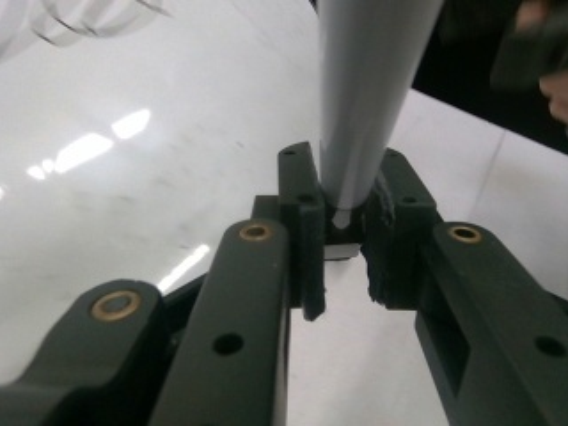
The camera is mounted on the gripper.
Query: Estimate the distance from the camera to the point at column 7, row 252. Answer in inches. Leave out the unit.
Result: 5.6
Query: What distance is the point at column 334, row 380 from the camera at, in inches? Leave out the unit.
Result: 8.5
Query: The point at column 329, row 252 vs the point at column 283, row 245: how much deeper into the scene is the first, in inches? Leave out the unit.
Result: 1.3
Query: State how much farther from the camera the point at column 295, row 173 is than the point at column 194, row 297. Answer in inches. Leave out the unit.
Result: 0.8
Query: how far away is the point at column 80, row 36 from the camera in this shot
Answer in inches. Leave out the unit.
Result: 6.9
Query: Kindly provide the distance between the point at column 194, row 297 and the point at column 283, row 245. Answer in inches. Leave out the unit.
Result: 0.8
